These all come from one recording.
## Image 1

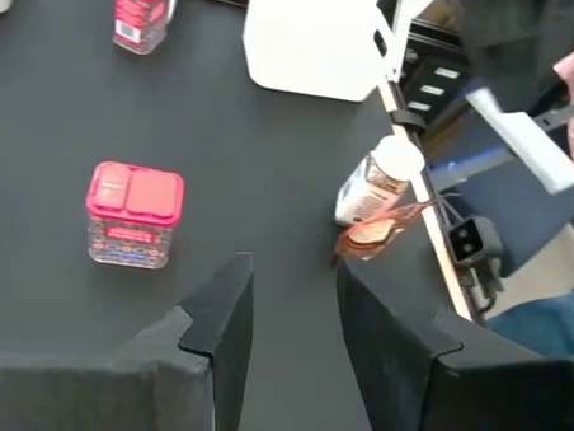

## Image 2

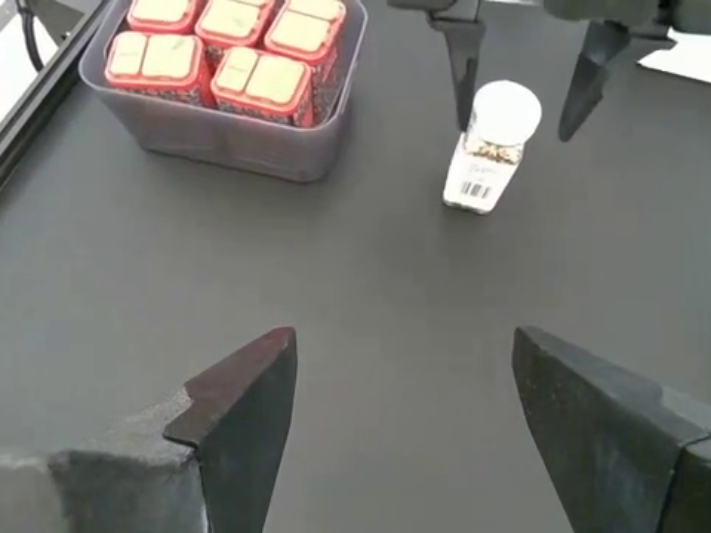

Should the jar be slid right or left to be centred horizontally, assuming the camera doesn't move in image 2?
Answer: Left.
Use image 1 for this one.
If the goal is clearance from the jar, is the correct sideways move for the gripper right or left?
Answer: Right.
